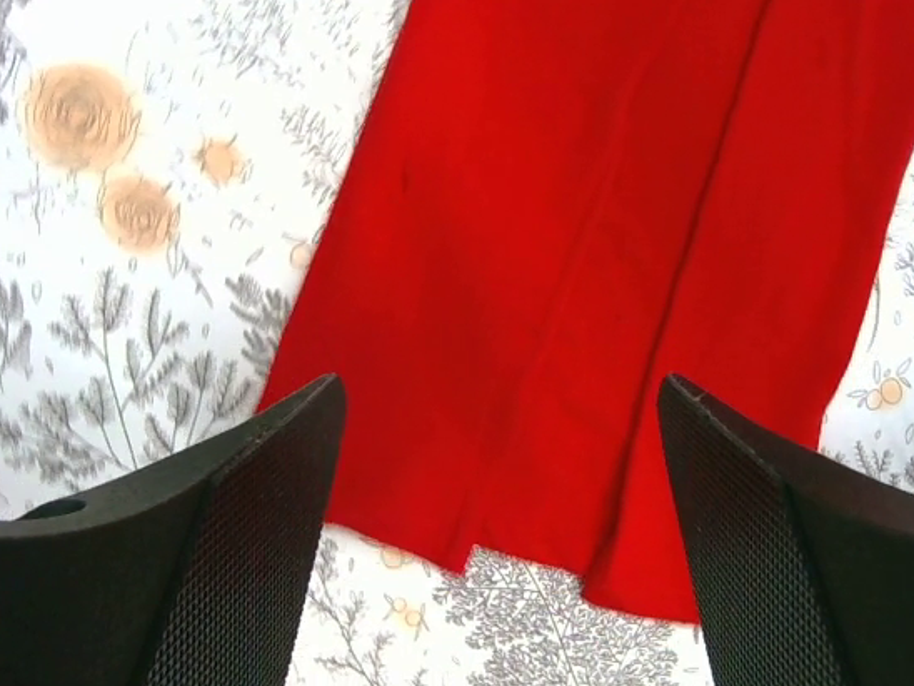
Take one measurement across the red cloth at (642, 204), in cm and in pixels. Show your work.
Physical span ≈ 23.6 cm
Edge pixels: (370, 112), (871, 282)
Span in pixels = √((871 − 370)² + (282 − 112)²) = 529 px
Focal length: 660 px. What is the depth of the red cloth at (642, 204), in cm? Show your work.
Distance = focal length × physical span / span in pixels = 660 × 23.6 / 529 = 29.4 cm
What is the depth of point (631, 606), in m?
0.299
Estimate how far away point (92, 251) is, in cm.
25.4
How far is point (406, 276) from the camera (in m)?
0.271
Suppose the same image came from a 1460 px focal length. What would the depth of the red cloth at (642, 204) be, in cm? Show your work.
Distance = focal length × physical span / span in pixels = 1460 × 23.6 / 529 = 65.1 cm
